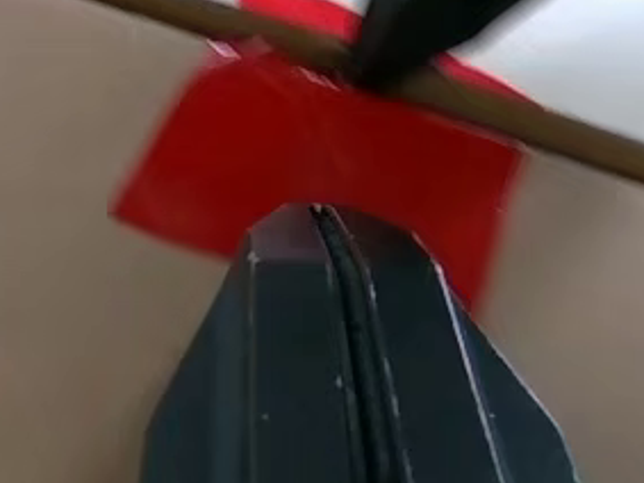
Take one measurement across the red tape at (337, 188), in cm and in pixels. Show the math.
Real size ≈ 4.3 cm
Edge pixels: (162, 124), (495, 246)
Size in the image = √((495 − 162)² + (246 − 124)²) = 355 px
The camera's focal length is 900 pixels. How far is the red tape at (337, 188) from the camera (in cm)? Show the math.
Depth = focal length × real size ÷ size in the image = 900 × 4.3 ÷ 355 = 10.9 cm
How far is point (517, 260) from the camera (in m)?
0.11
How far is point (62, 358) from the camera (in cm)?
9.4
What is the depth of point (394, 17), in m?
0.12
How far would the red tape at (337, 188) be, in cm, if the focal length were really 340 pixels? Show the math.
Depth = focal length × real size ÷ size in the image = 340 × 4.3 ÷ 355 = 4.1 cm
